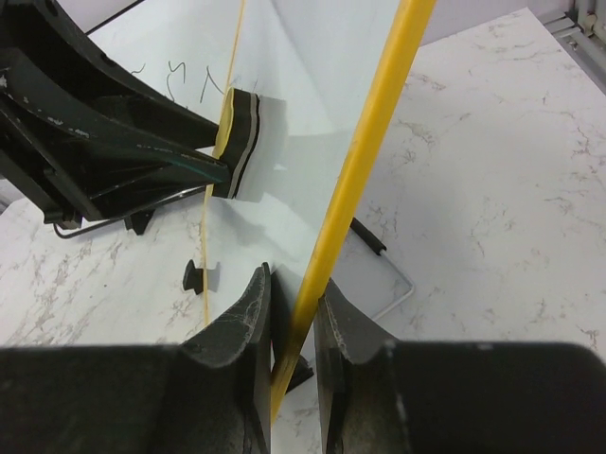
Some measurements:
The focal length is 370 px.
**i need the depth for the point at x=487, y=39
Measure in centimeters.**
~46.8 centimeters

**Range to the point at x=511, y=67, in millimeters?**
~409 millimeters

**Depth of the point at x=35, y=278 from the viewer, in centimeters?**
~57.1 centimeters

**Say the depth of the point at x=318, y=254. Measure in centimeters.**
~10.6 centimeters

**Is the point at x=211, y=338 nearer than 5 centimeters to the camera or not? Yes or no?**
no

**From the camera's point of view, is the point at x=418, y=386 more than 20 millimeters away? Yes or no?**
yes

